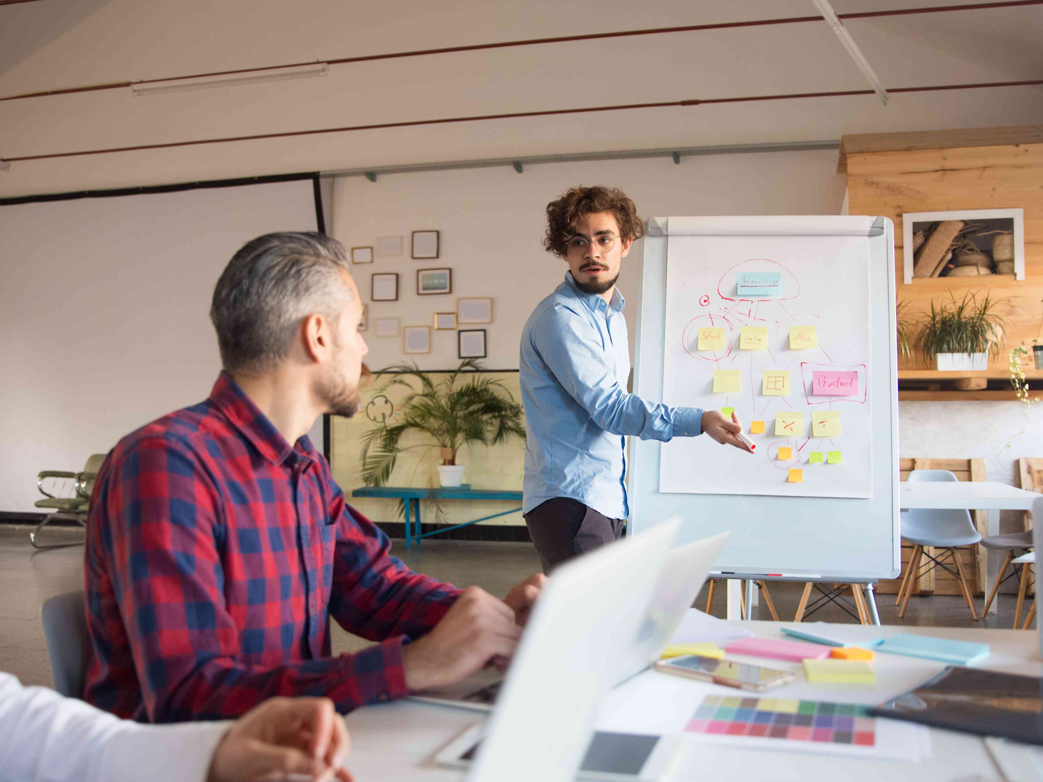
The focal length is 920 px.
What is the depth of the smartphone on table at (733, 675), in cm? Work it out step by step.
Opposite edges: (658, 660), (781, 684)
Real size ≈ 17.2 cm
Size in pixels = √((781 - 658)² + (684 - 660)²) = 125 px
Distance from the camera = focal length · real size / size in pixels = 920 · 17.2 / 125 = 126.6 cm
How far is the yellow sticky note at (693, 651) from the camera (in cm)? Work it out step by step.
Opposite edges: (662, 652), (724, 654)
Real size ≈ 9.3 cm
Size in pixels = √((724 - 662)² + (654 - 652)²) = 62 px
Distance from the camera = focal length · real size / size in pixels = 920 · 9.3 / 62 = 138.0 cm
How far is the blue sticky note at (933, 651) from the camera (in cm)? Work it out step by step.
Opposite edges: (881, 642), (987, 657)
Real size ≈ 16.1 cm
Size in pixels = √((987 - 881)² + (657 - 642)²) = 107 px
Distance from the camera = focal length · real size / size in pixels = 920 · 16.1 / 107 = 138.4 cm
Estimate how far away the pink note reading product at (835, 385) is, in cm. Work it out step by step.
Opposite edges: (812, 383), (858, 383)
Real size ≈ 14.5 cm
Size in pixels = 858 - 812 = 46 px
Distance from the camera = focal length · real size / size in pixels = 920 · 14.5 / 46 = 290.0 cm
